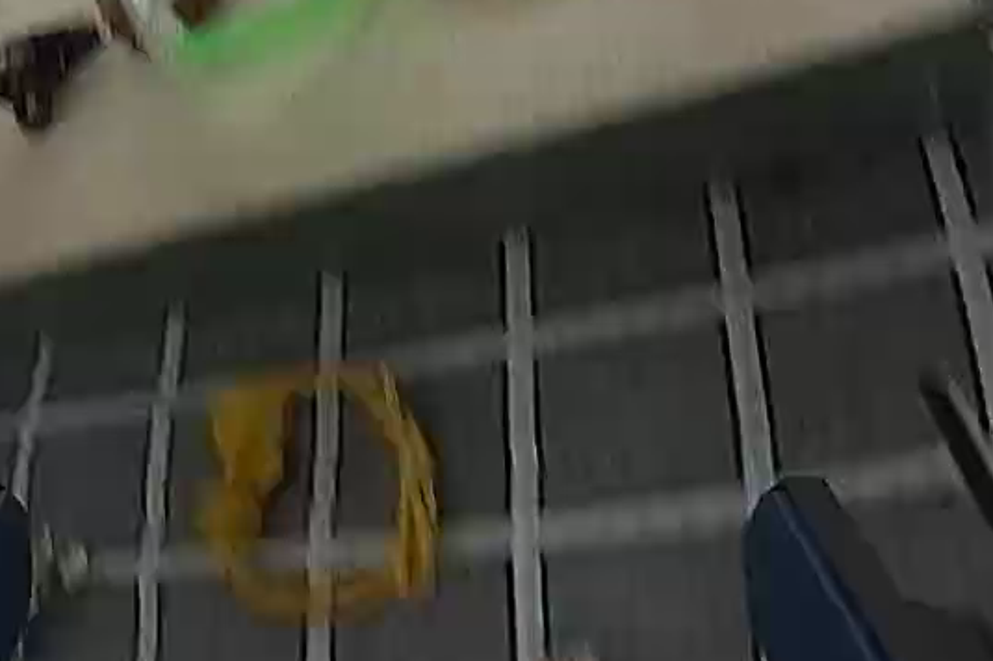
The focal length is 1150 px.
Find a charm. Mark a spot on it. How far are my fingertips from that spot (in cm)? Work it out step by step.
Where the fingertips would meet: pixel (392, 518), depth: about 12.9 cm
Charm: pixel (26, 69), depth: about 31.6 cm
Forward = object depth - fingertip depth = 31.6 - 12.9 = 18.7 cm
Right of the fingertips: about -10.3 cm
Down from the fingertips: about -7.5 cm
Total distance = sqrt(forward^2 + right^2 + down^2) = sqrt(18.7^2 + (-10.3)^2 + (-7.5)^2) = 22.6 cm
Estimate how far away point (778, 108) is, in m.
0.188
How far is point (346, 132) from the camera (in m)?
0.265
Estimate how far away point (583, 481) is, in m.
0.198
